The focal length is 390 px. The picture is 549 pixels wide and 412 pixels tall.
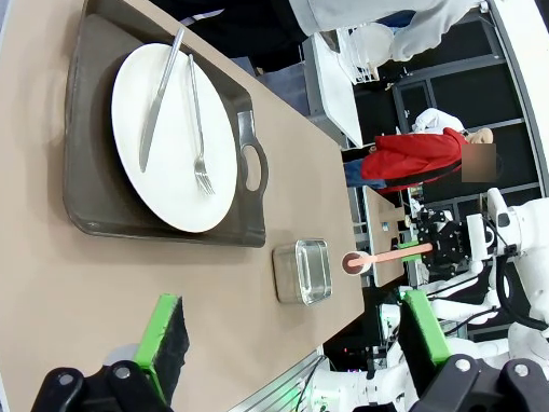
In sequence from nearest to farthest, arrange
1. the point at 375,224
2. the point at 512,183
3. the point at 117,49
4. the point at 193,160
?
the point at 117,49 < the point at 193,160 < the point at 375,224 < the point at 512,183

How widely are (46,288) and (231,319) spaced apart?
31.1 centimetres

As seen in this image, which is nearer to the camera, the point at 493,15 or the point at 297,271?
the point at 297,271

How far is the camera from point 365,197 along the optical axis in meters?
2.246

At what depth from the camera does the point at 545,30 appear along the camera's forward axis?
3613mm

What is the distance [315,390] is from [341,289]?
1.096 feet

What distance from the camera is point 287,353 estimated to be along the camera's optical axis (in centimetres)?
70.8

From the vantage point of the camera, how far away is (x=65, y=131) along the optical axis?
342 millimetres

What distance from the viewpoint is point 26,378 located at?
26.4cm

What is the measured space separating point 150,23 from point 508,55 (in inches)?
194.29

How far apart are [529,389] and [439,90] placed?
508.1 cm

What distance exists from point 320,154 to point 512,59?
167.36 inches

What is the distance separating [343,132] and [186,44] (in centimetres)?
109.8

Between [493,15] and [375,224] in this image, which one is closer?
[375,224]

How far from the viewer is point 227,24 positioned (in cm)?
107.8

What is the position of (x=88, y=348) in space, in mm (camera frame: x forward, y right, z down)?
(334, -180, 139)

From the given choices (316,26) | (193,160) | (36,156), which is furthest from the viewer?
(316,26)

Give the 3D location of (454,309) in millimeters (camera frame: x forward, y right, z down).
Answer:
(1936, 976, 569)

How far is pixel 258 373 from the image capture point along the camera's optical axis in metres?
0.601

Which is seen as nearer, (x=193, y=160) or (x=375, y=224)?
(x=193, y=160)

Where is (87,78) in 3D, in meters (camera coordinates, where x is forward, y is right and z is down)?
(0.386, -0.208, -0.140)

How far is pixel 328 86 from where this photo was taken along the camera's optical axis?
56.30 inches

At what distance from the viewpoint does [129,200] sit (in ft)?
1.392
